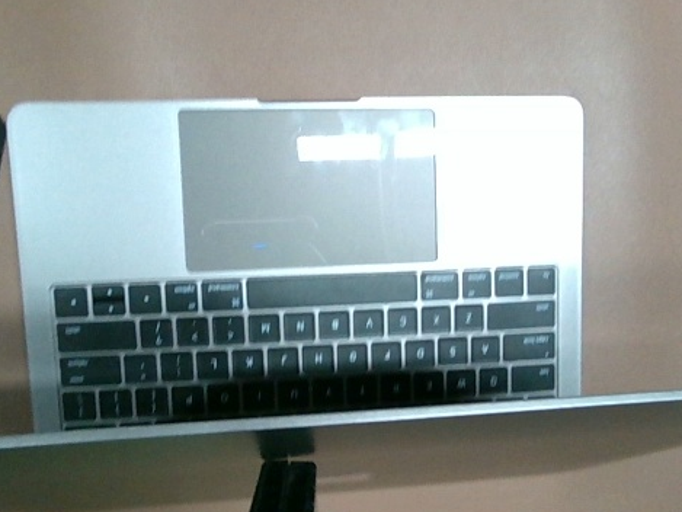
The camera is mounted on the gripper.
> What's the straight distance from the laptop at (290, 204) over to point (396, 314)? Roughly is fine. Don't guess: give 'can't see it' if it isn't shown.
0.08m
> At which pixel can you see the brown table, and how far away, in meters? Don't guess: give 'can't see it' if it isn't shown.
(320, 0), 0.30m
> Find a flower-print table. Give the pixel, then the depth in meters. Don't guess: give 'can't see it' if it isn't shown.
can't see it
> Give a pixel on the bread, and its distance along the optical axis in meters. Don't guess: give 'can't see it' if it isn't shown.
can't see it
